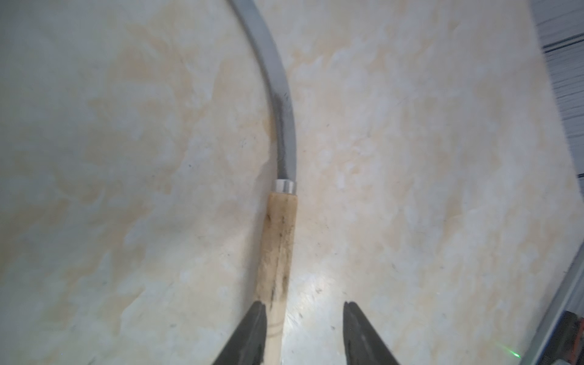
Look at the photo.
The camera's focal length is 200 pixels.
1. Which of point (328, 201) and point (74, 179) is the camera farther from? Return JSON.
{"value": "point (328, 201)"}
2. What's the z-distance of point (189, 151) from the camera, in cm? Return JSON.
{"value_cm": 11.9}
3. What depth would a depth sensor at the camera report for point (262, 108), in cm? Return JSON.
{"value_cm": 13.3}
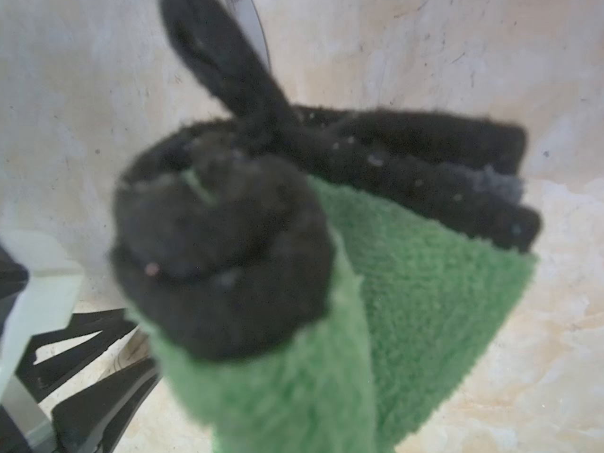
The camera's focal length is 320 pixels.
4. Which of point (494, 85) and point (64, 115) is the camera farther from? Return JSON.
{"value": "point (64, 115)"}
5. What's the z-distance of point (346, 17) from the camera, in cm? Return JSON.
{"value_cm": 14.8}
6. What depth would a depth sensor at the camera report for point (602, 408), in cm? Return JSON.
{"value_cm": 15.4}
